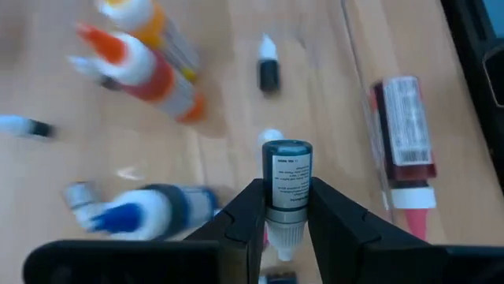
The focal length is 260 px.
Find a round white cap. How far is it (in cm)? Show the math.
Position in the image: (134, 71)
Edge pixels: (116, 80), (140, 41)
Apparent size = √((140 − 116)² + (80 − 41)²) = 46 px
True size ≈ 2.8 cm
Distance = focal length × true size ÷ apparent size = 260 × 2.8 ÷ 46 = 15.8 cm
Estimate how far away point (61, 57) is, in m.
0.28
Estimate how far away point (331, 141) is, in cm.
22.2
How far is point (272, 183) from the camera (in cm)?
9.4
